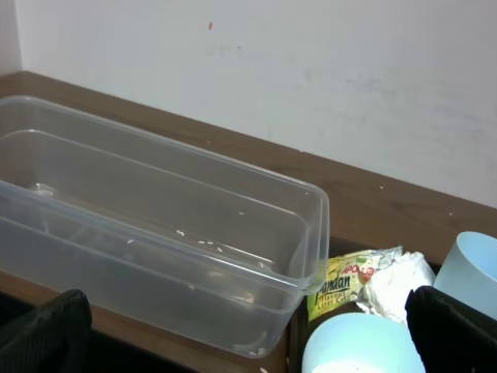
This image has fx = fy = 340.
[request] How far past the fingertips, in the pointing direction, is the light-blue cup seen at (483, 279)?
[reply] 14.1 cm
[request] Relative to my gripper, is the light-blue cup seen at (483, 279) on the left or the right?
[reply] right
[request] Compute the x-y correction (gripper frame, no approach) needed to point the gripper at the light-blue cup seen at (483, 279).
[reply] right: 19.0 cm, down: 11.5 cm
